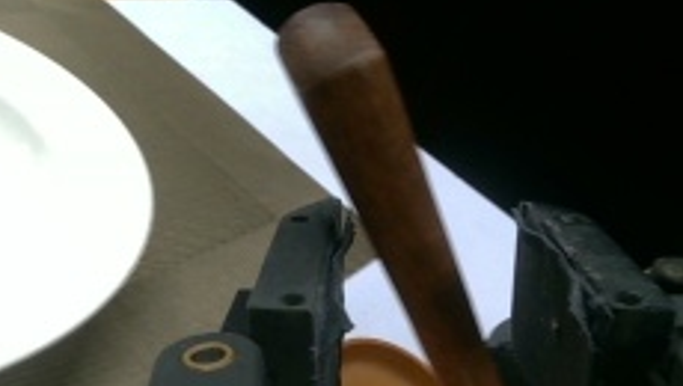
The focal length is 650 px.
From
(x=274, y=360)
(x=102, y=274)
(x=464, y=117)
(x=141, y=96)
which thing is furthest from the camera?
(x=464, y=117)

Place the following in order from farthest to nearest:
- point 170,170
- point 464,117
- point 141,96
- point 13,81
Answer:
1. point 464,117
2. point 141,96
3. point 170,170
4. point 13,81

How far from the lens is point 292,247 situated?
0.092 metres

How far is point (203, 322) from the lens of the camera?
0.273 m

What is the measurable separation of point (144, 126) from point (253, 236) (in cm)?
9.3

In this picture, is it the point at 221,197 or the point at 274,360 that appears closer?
the point at 274,360

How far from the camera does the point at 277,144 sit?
1.368 ft

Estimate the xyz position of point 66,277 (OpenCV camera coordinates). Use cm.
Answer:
(-9.3, 2.9, 22.0)

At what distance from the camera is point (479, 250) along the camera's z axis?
0.426 meters

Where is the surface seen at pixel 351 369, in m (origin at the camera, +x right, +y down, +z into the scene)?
(0.005, 0.078, 0.281)

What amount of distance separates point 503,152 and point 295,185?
823mm

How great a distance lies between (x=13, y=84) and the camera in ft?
0.961

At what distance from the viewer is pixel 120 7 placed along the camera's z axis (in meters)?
0.466

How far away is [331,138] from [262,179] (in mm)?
298

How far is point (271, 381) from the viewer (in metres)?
0.076

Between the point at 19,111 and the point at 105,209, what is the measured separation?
0.233 feet

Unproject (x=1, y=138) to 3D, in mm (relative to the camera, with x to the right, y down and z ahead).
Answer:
(-144, -23, 280)

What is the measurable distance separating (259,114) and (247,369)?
0.377m

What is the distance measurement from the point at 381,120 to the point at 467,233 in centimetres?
37.0

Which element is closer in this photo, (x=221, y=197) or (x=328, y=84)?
(x=328, y=84)

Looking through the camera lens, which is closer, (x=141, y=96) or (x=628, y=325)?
(x=628, y=325)

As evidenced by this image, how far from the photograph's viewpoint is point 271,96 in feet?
1.520

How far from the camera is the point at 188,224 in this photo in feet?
1.048
